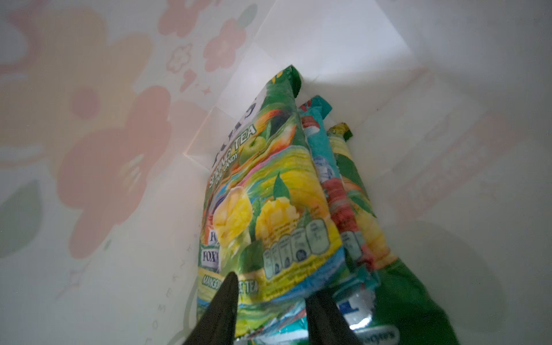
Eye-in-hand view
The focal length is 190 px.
Q1. How far does the surface at x=374, y=329 lie from the point of view of this shot?
A1. 3.8 in

Q2. Depth of the surface at x=472, y=160 from the viewer?
A2. 4.5 in

Q3. From where this photo was taken, how far away is the surface at x=292, y=255?
A3. 3.2 in

